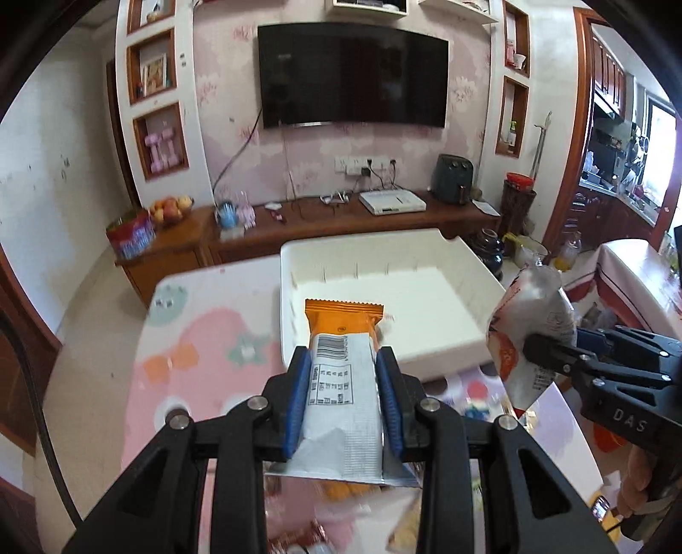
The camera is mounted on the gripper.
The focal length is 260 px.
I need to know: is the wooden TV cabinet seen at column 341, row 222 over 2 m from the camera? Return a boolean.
False

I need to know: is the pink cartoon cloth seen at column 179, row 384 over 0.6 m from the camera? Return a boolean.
False

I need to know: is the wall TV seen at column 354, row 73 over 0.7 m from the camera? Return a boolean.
True

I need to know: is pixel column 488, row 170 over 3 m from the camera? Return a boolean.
False

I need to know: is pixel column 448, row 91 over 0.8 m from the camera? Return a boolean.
True

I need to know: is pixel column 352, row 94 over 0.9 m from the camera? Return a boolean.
True

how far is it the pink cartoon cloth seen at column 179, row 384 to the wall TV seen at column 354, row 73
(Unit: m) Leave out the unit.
1.48

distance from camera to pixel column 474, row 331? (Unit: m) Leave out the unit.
0.38

